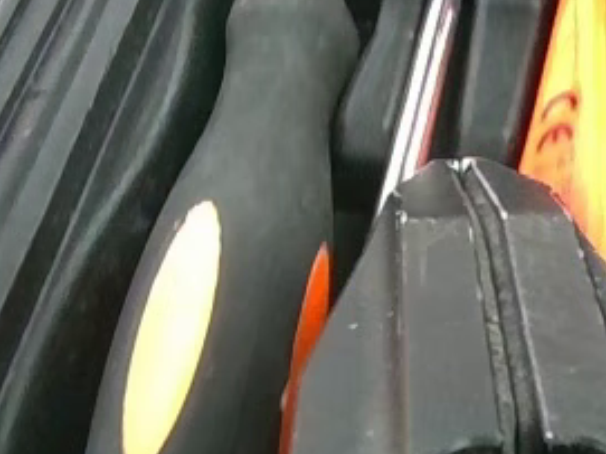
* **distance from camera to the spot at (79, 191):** 11.2 cm.
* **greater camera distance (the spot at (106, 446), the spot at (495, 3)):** The spot at (495, 3).
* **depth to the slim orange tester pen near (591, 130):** 10.3 cm.
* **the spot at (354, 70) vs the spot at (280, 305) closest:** The spot at (280, 305).
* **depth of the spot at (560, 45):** 11.4 cm.
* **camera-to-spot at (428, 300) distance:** 6.8 cm.
